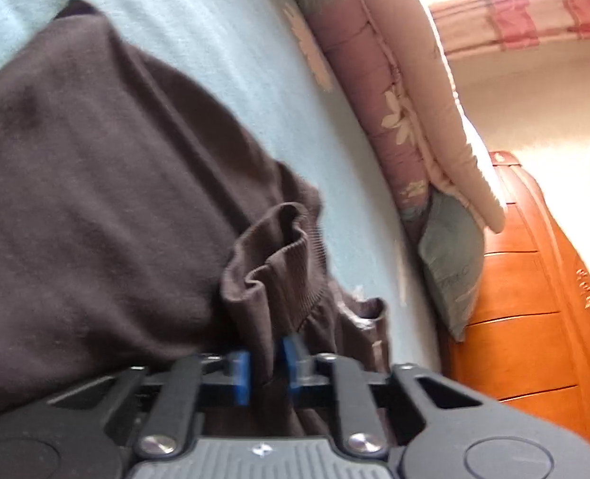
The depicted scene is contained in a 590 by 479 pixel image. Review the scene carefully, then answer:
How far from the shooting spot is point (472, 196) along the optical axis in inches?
33.20

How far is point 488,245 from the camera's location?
1172mm

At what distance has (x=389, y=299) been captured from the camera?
45.8cm

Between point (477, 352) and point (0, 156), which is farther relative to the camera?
point (477, 352)

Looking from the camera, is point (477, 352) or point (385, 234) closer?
point (385, 234)

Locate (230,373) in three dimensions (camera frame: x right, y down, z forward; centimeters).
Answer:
(-1.9, 4.0, 9.9)

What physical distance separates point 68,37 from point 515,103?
2400 mm

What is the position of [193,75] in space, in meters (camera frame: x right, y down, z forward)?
(-0.051, -0.086, 0.164)

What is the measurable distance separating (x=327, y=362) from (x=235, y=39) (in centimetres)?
23.1

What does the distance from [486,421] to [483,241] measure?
3.235 ft

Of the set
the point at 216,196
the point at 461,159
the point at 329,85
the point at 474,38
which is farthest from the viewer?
the point at 474,38

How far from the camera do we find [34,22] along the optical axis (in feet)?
0.259

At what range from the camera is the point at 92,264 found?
8.5cm

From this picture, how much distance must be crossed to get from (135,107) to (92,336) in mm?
83

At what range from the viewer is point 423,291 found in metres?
0.869

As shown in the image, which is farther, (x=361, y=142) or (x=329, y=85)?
(x=361, y=142)

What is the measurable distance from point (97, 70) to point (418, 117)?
74.2cm

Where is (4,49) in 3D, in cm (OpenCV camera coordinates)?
(-8.6, -6.1, 6.8)

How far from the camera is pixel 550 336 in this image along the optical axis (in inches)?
34.60

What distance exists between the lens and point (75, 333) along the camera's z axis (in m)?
0.074

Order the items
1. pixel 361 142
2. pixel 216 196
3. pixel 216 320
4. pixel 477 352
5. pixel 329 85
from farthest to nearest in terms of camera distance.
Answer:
pixel 477 352 > pixel 361 142 > pixel 329 85 > pixel 216 196 > pixel 216 320

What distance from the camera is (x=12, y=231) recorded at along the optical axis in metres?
0.064

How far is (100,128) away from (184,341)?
77mm
